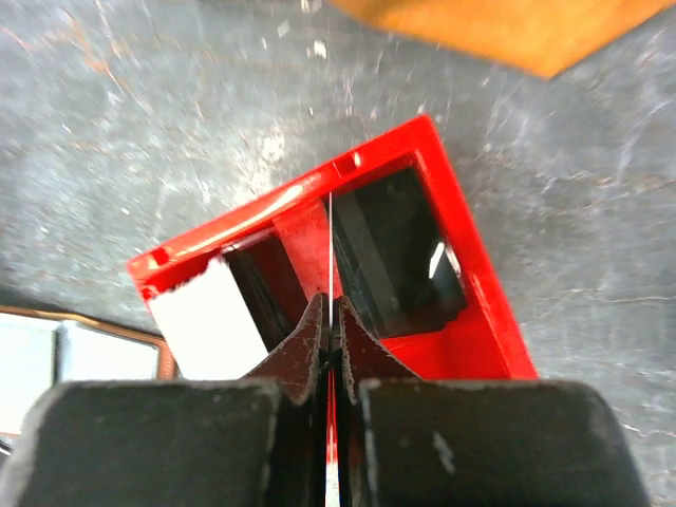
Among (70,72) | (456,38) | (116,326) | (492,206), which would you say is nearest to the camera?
(456,38)

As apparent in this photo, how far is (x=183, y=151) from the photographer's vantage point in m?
0.249

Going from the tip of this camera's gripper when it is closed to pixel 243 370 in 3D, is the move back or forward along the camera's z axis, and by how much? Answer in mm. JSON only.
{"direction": "forward", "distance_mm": 58}

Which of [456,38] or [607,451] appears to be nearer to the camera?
[607,451]

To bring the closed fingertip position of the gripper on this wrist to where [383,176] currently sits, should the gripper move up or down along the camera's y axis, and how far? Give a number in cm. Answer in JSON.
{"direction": "up", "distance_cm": 5.9}

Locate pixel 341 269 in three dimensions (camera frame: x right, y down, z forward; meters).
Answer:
(0.003, 0.008, 0.237)

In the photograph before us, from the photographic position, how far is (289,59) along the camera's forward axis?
0.229 m

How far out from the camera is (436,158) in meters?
0.153

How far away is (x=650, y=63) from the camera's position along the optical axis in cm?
20.1

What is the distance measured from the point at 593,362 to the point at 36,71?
1.237 ft

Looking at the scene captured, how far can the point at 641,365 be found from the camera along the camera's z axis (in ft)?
0.753

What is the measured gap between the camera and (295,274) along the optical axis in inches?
9.56

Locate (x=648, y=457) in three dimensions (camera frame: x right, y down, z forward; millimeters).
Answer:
(182, 118, 239)

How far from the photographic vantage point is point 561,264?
0.742ft

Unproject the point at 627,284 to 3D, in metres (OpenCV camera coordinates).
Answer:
(0.159, 0.016, 0.223)

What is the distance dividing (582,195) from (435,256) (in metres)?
0.083

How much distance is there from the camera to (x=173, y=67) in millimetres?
240

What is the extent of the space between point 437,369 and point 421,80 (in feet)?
0.525

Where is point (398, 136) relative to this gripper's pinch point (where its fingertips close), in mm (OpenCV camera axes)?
(25, -62, 5)

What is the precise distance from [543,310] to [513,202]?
6.4 centimetres

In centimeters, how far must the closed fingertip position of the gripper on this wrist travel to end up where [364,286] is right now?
9.0

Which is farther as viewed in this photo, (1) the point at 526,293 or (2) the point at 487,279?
(1) the point at 526,293

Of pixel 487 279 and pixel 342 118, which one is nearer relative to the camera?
pixel 487 279

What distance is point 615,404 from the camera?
23.6 cm

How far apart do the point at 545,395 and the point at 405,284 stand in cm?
20.1

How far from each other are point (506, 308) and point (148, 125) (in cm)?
22.5

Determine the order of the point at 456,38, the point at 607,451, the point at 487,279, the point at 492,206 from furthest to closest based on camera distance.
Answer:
the point at 492,206 → the point at 456,38 → the point at 487,279 → the point at 607,451
